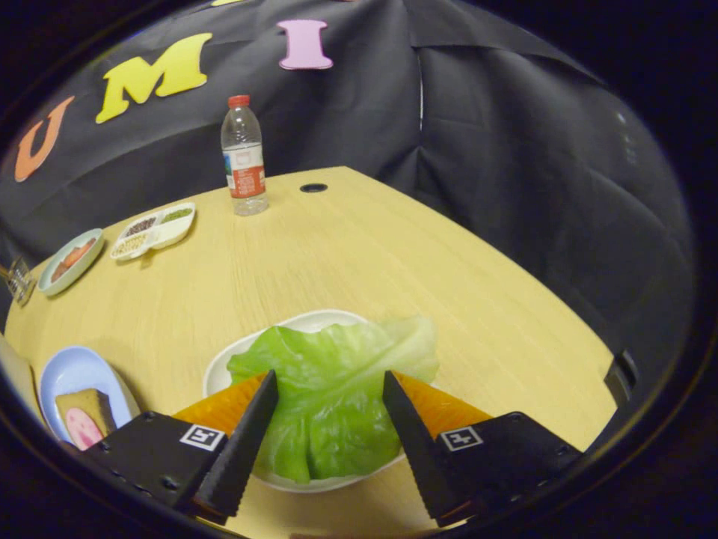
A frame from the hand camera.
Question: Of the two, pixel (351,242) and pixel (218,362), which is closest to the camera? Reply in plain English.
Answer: That would be pixel (218,362).

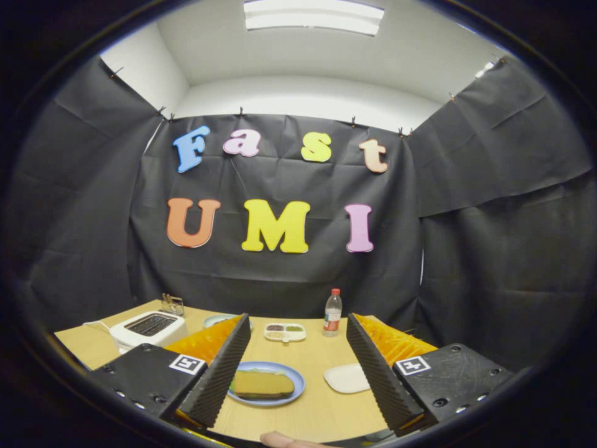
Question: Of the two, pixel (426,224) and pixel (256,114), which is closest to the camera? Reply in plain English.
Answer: That would be pixel (426,224).

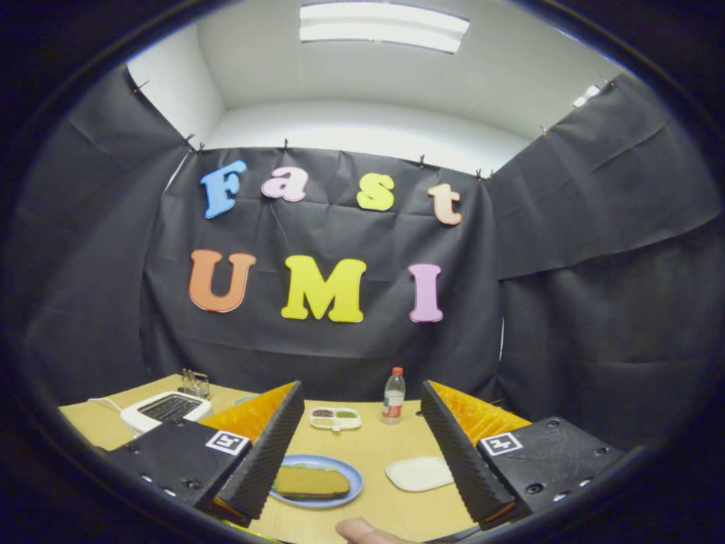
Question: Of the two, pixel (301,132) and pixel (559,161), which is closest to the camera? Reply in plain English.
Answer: That would be pixel (559,161).

